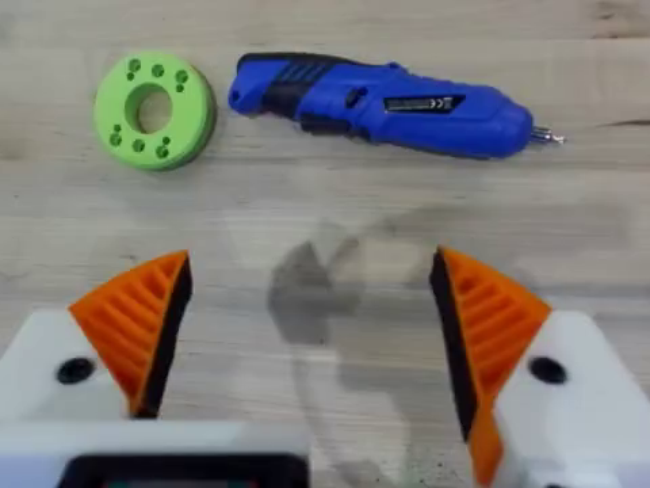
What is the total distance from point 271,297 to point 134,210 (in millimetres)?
127

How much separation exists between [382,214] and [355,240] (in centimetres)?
2.7

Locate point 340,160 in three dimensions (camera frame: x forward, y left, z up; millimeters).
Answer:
(364, -11, 61)

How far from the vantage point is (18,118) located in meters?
0.387

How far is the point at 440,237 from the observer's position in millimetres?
358

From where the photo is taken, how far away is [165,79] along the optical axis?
35.4cm

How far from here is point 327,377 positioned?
36.6cm

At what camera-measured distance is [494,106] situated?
0.317 metres

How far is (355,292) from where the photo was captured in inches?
14.33

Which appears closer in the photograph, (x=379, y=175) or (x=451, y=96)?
(x=451, y=96)

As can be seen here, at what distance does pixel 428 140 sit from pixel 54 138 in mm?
291

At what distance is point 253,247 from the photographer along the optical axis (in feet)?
1.216

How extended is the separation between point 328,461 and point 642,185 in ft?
0.959

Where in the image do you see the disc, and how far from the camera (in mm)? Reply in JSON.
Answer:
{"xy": [155, 109], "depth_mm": 375}

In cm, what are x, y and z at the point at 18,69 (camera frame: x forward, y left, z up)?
(38.7, 25.0, 14.2)

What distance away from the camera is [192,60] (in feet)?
1.228

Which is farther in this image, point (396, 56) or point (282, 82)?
point (396, 56)

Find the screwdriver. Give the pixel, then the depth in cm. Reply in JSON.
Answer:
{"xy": [381, 103], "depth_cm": 32.0}
